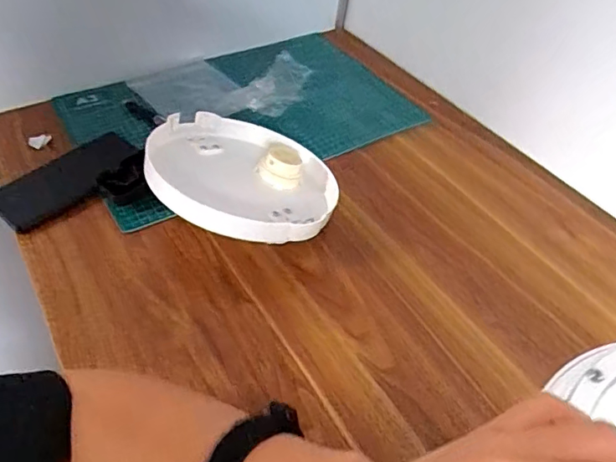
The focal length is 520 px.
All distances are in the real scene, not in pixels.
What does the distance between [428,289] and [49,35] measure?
2.704 feet

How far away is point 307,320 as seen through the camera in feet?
1.582

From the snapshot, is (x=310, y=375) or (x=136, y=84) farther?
(x=136, y=84)

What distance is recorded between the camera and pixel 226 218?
46.8 centimetres

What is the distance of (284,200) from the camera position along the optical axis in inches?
21.20

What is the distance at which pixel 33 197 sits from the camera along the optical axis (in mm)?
569

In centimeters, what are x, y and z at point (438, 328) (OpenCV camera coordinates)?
(12.6, 9.4, 49.5)

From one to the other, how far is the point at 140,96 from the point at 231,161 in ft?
0.736

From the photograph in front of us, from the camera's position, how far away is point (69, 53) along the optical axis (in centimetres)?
97.2

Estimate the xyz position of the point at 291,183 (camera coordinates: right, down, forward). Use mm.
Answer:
(-19, -54, 587)

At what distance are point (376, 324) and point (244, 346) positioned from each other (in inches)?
4.92

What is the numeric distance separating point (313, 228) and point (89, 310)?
224 mm

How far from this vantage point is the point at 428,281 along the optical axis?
53.3cm

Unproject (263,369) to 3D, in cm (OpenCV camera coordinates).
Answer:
(-3.9, 12.1, 45.0)

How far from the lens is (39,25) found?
0.903 meters

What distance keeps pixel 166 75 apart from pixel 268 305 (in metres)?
0.443

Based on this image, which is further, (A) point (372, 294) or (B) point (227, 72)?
(B) point (227, 72)

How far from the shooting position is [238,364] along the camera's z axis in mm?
451

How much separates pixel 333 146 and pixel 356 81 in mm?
147

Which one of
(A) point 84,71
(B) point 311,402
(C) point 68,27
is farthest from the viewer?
(A) point 84,71

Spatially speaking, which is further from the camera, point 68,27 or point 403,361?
point 68,27

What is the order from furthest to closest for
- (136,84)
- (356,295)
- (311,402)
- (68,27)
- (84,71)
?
1. (84,71)
2. (68,27)
3. (136,84)
4. (356,295)
5. (311,402)

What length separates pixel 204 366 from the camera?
0.450 m
